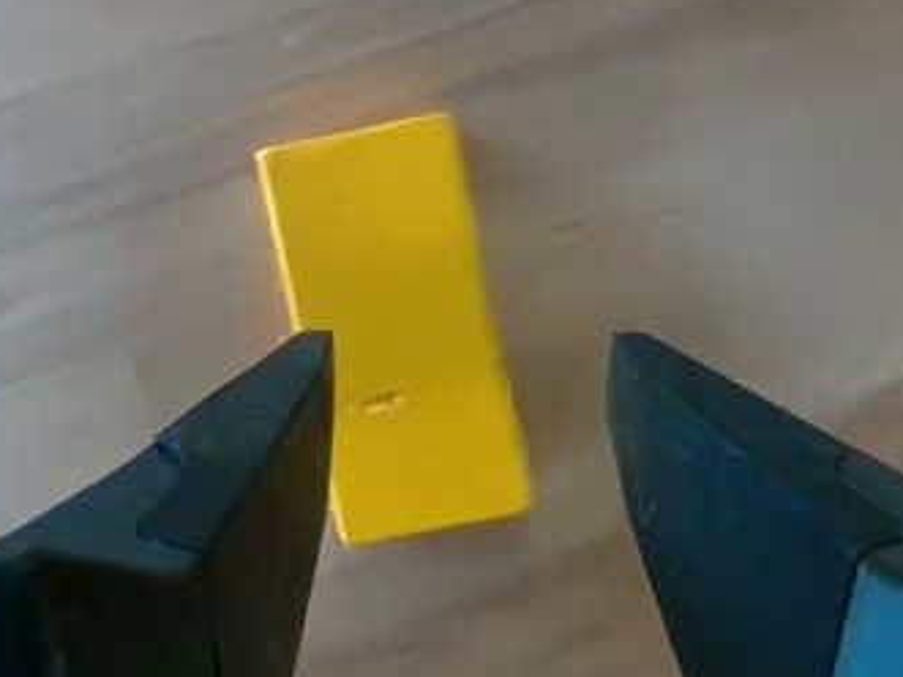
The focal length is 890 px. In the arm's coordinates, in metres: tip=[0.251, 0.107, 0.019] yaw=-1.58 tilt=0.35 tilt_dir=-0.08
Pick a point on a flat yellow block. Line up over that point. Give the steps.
Flat yellow block: pixel (388, 326)
Spot straight below the gripper: (470, 354)
Gap right in the image ≈ -0.012 m
Gap up in the image ≈ 0.005 m
Image right, in the arm's axes = (cos(yaw), sin(yaw)) = (cos(-1.58), sin(-1.58)) = (-0.009, -1.000)
Image up, in the arm's axes = (-sin(yaw), cos(yaw)) = (1.000, -0.009)
Move = gap right × image right + gap up × image up = -0.012 × (-0.009, -1.000) + 0.005 × (1.000, -0.009) = (0.005, 0.012) m
New position = tip + move = (0.251, 0.107) + (0.005, 0.012) = (0.256, 0.119) m
Distance to move = √(0.005² + 0.012²) = 0.013 m
Already lined up (within 0.02 m)? 0.013 < 0.02, so yes
